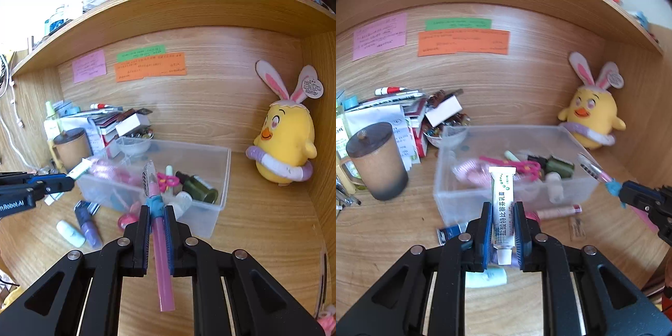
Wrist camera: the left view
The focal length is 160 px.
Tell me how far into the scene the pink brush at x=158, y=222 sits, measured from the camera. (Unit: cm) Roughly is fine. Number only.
11
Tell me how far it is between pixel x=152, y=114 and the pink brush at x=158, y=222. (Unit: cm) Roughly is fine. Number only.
39
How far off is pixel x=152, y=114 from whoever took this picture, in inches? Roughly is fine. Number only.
17
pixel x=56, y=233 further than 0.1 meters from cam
yes
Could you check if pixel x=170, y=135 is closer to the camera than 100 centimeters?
yes
